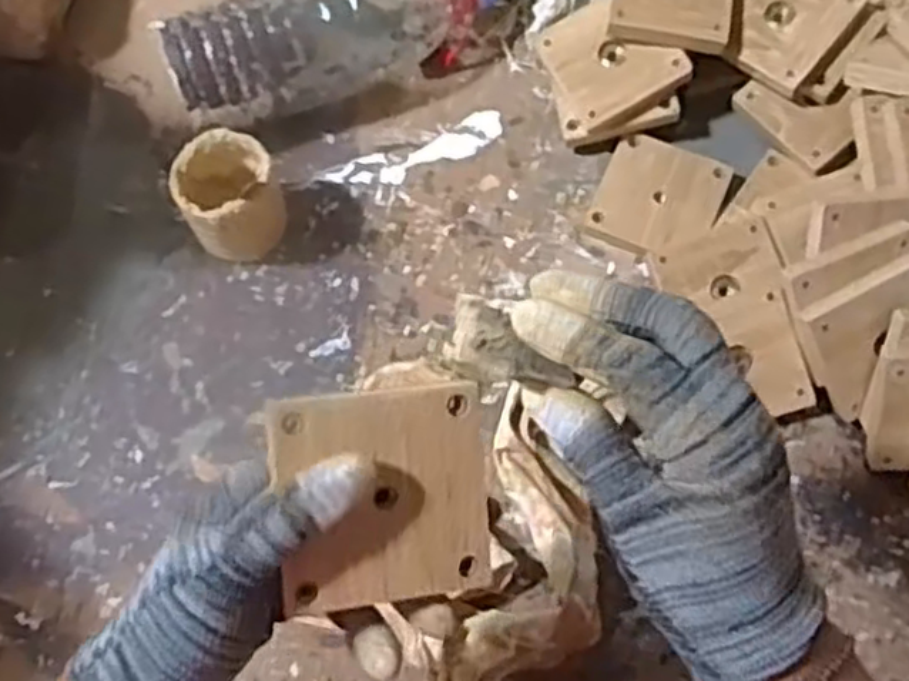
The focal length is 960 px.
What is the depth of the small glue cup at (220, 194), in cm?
65.2
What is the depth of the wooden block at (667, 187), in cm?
67.7
